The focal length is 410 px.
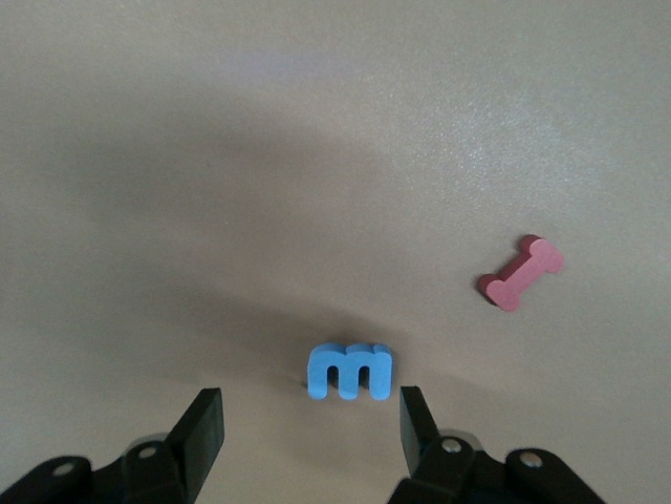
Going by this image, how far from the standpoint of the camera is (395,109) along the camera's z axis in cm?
15.6

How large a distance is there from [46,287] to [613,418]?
266 mm

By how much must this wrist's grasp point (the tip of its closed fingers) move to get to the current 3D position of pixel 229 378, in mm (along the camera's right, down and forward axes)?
(-39, -2, 22)

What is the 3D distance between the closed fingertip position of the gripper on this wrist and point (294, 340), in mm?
28

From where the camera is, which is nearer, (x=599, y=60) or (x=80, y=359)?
(x=599, y=60)

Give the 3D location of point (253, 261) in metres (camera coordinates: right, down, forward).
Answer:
(-0.036, 0.003, 0.171)

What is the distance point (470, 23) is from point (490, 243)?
8.4 cm

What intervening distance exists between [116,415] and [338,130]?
0.545ft

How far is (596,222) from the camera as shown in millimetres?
167

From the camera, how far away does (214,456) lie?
14.2 centimetres

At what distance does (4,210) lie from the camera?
0.166m

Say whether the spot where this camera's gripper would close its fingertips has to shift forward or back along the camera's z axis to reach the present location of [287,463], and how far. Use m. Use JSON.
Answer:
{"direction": "forward", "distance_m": 0.034}

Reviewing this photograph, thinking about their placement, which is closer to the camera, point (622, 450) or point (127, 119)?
point (127, 119)

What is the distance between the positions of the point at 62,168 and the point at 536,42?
19.0 centimetres

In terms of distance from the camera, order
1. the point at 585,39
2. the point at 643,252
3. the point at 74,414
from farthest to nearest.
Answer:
the point at 74,414 → the point at 643,252 → the point at 585,39

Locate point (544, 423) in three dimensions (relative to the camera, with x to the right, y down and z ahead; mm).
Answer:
(99, 81, 192)

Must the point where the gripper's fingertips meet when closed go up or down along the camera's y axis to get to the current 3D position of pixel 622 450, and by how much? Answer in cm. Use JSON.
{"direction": "down", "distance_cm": 3.6}

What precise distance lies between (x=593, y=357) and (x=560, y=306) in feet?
0.103

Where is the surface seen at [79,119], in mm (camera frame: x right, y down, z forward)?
(-101, -52, 157)

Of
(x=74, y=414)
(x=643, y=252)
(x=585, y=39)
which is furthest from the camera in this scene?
(x=74, y=414)

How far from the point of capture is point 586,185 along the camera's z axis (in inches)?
6.42

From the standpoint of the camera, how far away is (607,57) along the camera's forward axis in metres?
0.151

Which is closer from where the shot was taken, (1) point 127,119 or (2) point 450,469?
(2) point 450,469

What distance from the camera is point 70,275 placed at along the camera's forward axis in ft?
0.568

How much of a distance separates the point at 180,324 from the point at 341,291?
0.073m

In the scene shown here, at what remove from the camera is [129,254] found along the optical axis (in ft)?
0.560

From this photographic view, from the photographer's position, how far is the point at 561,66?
0.152 meters
